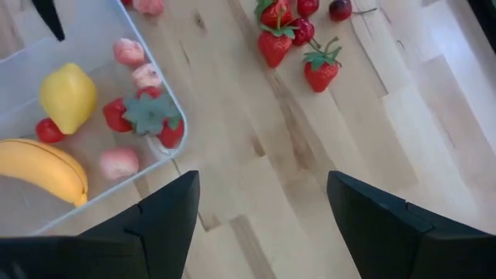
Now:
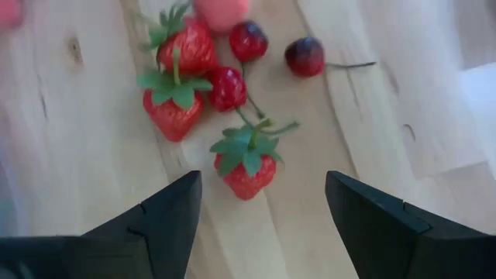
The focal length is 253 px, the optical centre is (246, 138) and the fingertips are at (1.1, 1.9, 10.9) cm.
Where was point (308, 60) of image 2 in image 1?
[344, 8]
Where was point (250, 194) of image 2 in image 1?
[322, 88]
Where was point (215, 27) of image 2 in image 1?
out of view
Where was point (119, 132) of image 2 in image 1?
[237, 67]
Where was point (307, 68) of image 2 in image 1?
[344, 13]
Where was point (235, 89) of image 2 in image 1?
[309, 29]
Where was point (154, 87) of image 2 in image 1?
[269, 29]
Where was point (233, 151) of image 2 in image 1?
[317, 59]
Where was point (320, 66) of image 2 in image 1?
[349, 12]
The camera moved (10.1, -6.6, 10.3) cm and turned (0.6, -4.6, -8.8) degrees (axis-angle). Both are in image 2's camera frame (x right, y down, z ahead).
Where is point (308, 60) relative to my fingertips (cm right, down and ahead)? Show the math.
In image 1: (344, 8)
Lens distortion: small
With the camera's turn undone = (344, 8) rotated by (-0.6, 4.6, 8.8) degrees = (387, 25)
Parallax in x = 387 - 308 = 79 px
Pixels from centre = 387 - 246 = 141 px
Depth = (focal length × move right - pixels from centre × move ahead) / parallax = (253 × 10.1 - 141 × 10.3) / 79 = (2555.3 - 1452.3) / 79 = 1103 / 79 = 14.0 cm
Right of the camera = (x - centre x) × depth / focal length = (308 - 246) × 14.0 / 253 = 3.4 cm
Down from the camera = (y - centre y) × depth / focal length = (60 - 138) × 14.0 / 253 = -4.3 cm
From the fingertips = (right, down, depth) - fingertips = (3.4, -4.3, 14.0) - (1.1, 1.9, 10.9) = (2.3, -6.2, 3.1) cm
Between the fingers? no
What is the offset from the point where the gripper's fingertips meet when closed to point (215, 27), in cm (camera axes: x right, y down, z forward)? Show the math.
In image 1: out of view, so can't triangulate
Depth ≈ 14.2 cm
Right of the camera = (x - centre x) × depth / focal length = (215 - 246) × 14.2 / 253 = -1.7 cm
Down from the camera = (y - centre y) × depth / focal length = (27 - 138) × 14.2 / 253 = -6.2 cm
From the fingertips = (right, down, depth) - fingertips = (-1.7, -6.2, 14.2) - (1.1, 1.9, 10.9) = (-2.8, -8.1, 3.3) cm
Between the fingers? no
